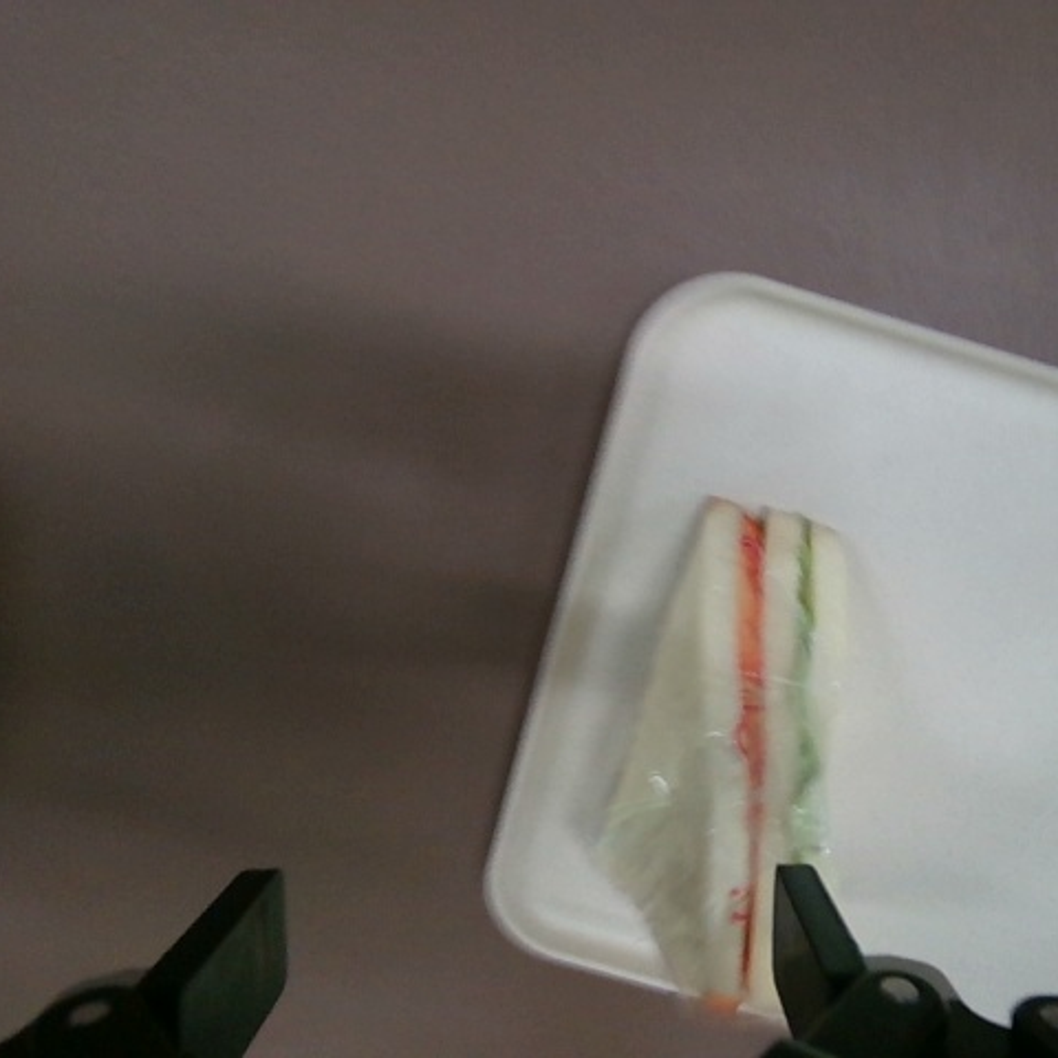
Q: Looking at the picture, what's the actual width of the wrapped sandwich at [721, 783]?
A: roughly 68 mm
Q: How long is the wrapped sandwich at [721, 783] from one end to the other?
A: roughly 154 mm
